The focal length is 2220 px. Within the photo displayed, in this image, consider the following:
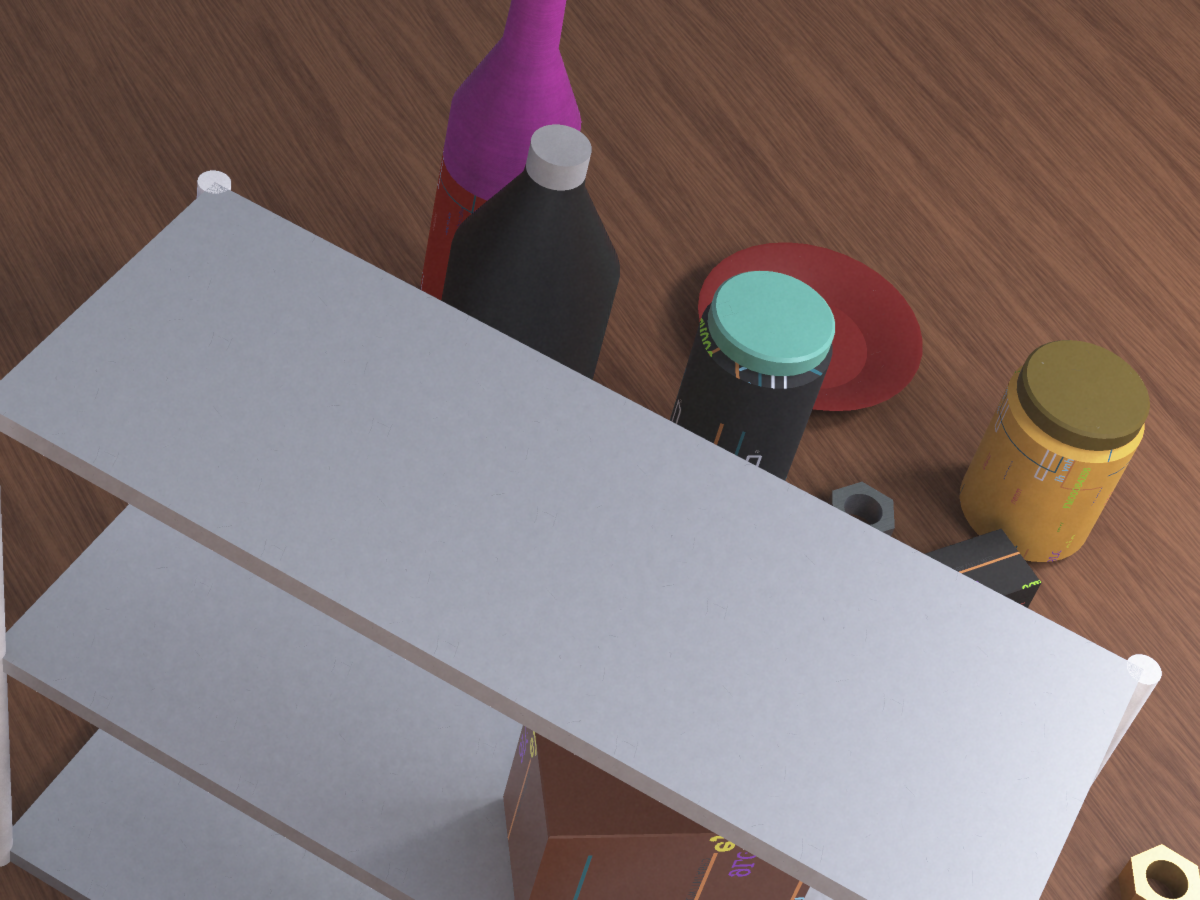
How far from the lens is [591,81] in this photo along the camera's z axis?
5.264ft

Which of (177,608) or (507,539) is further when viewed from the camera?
(177,608)

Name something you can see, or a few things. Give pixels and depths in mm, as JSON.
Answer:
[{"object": "jar", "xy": [757, 368], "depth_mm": 1246}]

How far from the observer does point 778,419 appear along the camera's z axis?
1.275 meters

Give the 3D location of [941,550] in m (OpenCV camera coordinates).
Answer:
(0.203, 0.060, 1.320)

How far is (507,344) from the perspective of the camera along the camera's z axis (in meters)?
0.938

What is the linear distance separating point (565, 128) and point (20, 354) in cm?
42.9

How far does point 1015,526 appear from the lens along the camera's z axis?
1.354 meters

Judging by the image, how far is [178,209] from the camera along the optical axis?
4.742 ft

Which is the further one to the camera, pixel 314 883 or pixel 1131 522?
pixel 1131 522

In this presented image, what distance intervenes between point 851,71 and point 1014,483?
17.88 inches

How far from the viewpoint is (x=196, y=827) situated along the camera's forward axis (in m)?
1.144

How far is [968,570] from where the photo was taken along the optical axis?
4.310ft

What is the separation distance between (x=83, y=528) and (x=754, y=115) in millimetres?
606

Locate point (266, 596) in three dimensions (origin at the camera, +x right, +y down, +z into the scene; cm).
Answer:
(-15.6, 6.8, 103.9)

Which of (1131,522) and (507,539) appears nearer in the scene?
(507,539)

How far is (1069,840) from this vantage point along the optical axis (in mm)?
1249

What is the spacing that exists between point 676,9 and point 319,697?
82.4 cm
